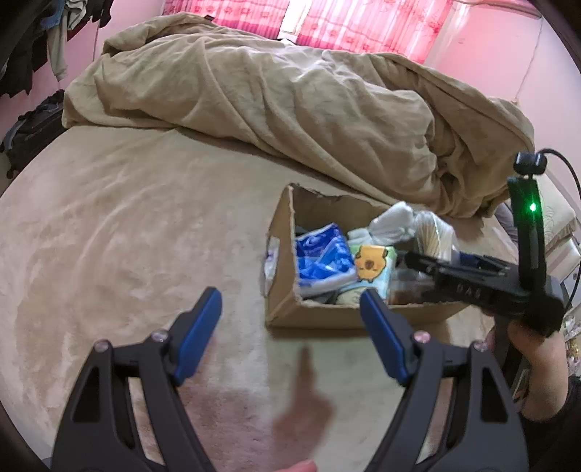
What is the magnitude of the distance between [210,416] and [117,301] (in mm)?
123

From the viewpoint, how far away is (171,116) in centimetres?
32.1

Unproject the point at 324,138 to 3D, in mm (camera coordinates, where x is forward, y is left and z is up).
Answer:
(337, -59, 156)

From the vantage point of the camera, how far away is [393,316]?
90 millimetres

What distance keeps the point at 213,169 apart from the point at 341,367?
29.8cm

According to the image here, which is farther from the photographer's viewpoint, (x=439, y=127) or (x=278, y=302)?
(x=439, y=127)

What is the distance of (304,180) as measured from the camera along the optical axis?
1.157 feet

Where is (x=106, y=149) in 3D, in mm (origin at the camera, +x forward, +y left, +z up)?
(259, 306, 143)

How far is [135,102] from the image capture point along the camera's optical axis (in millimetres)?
288

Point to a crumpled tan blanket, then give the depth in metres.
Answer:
(290, 101), 0.313 metres

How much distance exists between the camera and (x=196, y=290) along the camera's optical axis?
18.2 cm

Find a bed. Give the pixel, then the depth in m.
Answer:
(120, 225), 0.192 m

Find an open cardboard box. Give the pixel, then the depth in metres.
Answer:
(283, 268), 0.169 metres

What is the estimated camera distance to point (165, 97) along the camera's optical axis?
0.29 meters

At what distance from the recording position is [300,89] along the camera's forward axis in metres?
0.31

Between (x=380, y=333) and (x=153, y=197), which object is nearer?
(x=380, y=333)

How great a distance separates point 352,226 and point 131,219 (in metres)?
0.25

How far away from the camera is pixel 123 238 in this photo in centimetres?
18.4

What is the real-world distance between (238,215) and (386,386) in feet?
0.84

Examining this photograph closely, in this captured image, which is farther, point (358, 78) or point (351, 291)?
point (358, 78)
